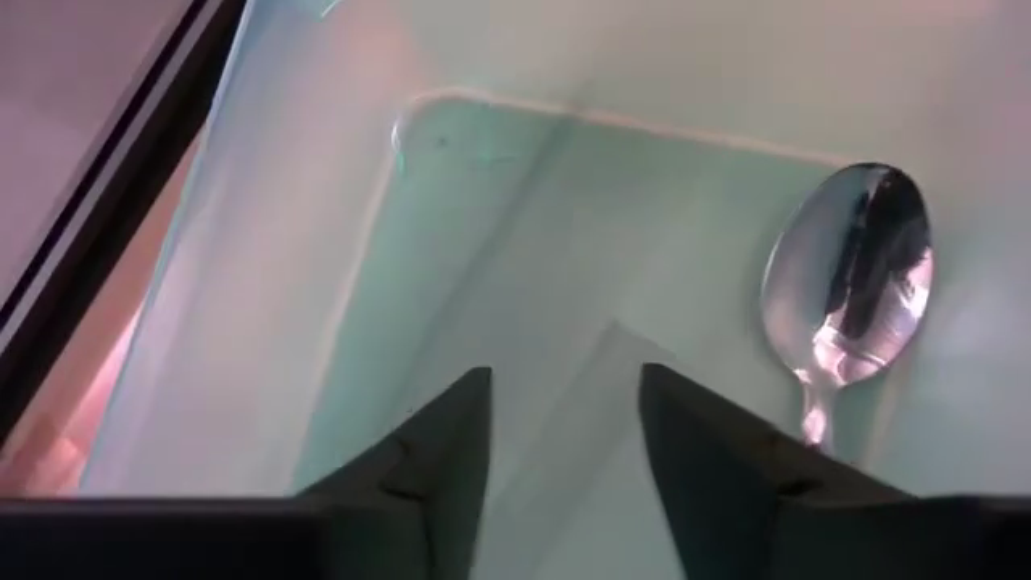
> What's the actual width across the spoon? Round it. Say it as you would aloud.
Five centimetres
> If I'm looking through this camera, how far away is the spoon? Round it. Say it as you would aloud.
Fourteen centimetres
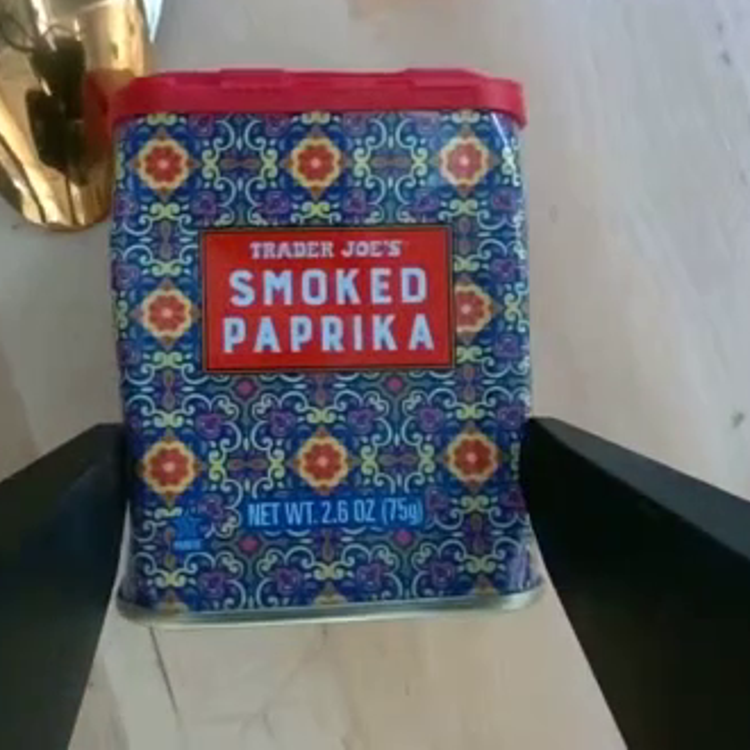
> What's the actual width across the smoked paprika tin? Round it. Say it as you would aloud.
Five centimetres
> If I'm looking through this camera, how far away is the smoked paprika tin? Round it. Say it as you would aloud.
Ten centimetres
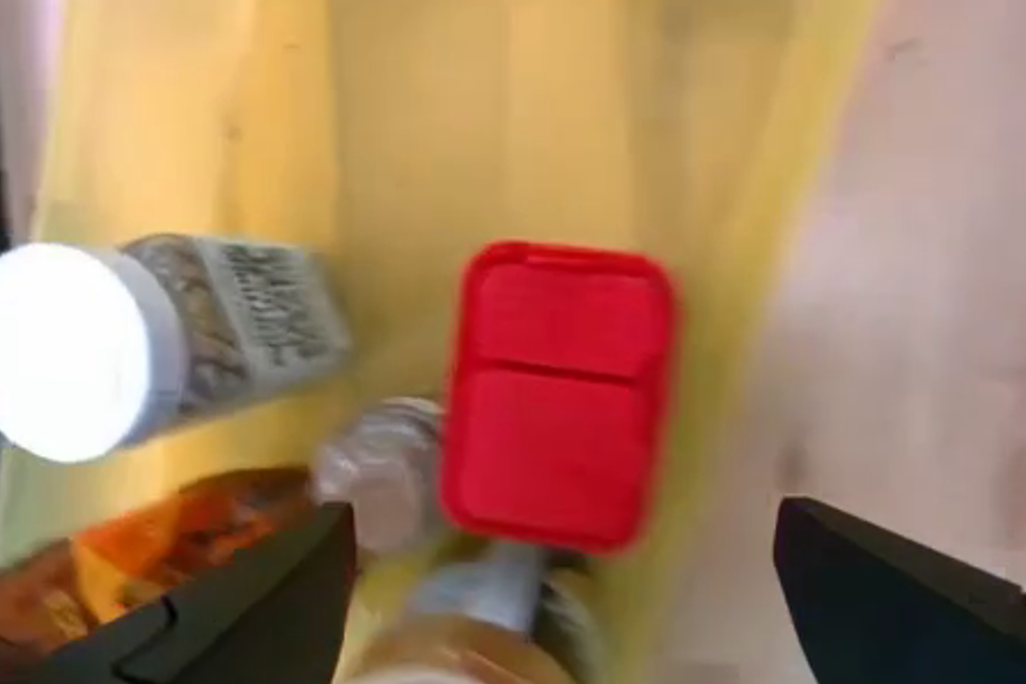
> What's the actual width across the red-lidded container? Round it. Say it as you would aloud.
Five centimetres
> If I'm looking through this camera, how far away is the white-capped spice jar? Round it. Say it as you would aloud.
Fifteen centimetres
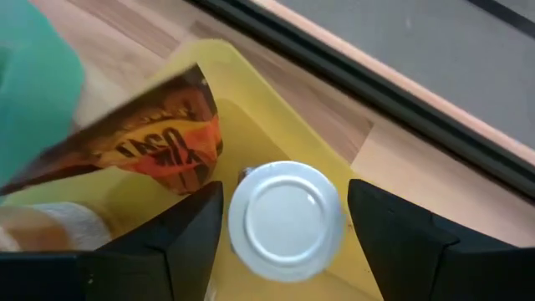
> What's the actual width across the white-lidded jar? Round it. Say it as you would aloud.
Four centimetres
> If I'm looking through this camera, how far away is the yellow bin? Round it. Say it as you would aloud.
Twenty-two centimetres
